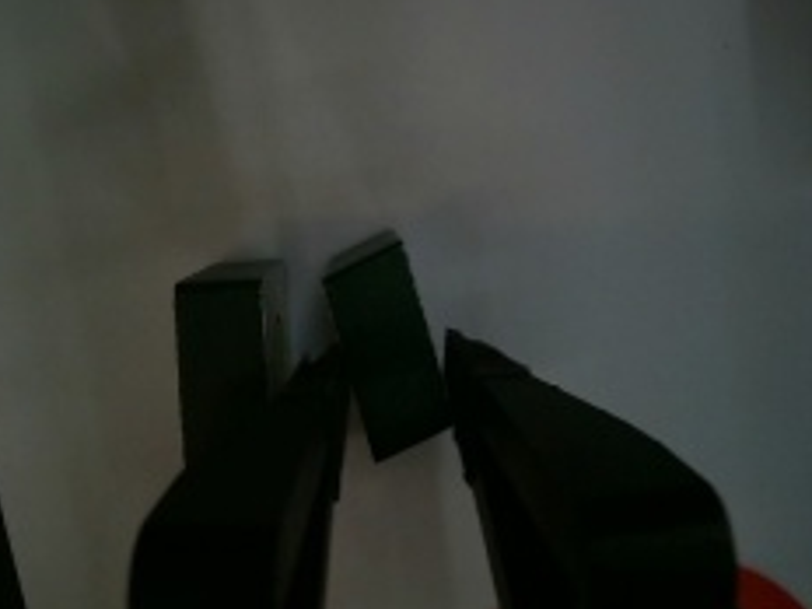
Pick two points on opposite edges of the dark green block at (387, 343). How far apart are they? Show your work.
Actual span ~ 2.1 cm
Edge pixels: (348, 355), (428, 332)
Span in pixels = sqrt((428 - 348)**2 + (355 - 332)**2) = 83 px
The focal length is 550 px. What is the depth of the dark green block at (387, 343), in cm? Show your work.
Distance from the camera = focal length * actual span / span in pixels = 550 * 2.1 / 83 = 13.9 cm
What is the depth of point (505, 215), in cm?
16.7
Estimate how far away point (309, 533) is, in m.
0.101
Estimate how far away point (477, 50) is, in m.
0.161
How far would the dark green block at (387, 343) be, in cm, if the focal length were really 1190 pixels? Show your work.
Distance from the camera = focal length * actual span / span in pixels = 1190 * 2.1 / 83 = 30.1 cm
